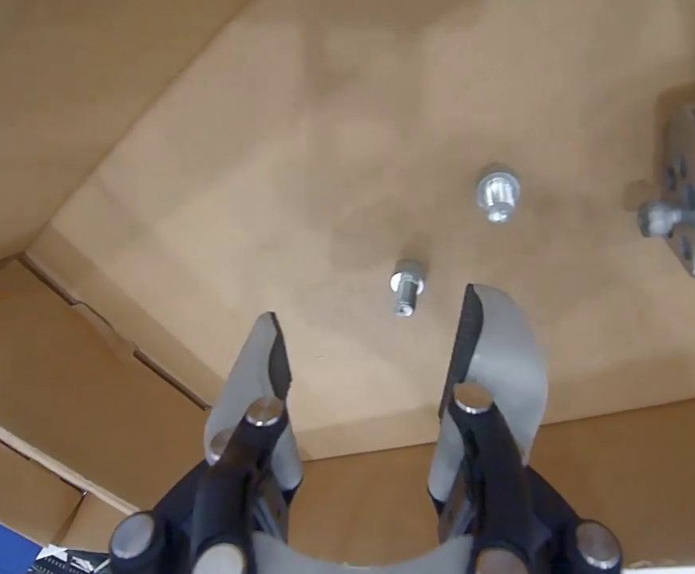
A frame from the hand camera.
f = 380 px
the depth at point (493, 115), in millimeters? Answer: 108
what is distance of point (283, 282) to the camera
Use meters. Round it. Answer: 0.16
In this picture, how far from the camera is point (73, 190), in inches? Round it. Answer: 6
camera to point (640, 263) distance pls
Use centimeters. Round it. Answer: 12
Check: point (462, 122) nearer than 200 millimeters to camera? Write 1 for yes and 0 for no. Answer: 1
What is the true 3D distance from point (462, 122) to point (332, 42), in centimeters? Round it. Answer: 4
